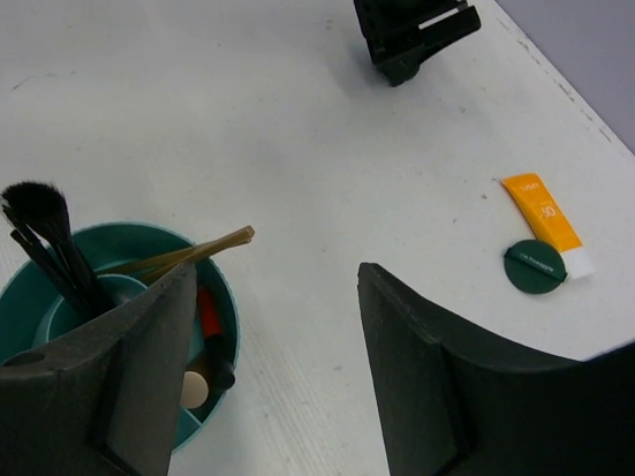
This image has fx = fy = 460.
Approaching the black brush at (37,204) to sweep it apart from the tan stick at (242,236): come at it from the left or right, in camera terms?
Answer: right
If you scanned the image starting at its right edge, which would you reach last, the tan stick at (242,236) or the black brush at (37,204)?
Answer: the black brush
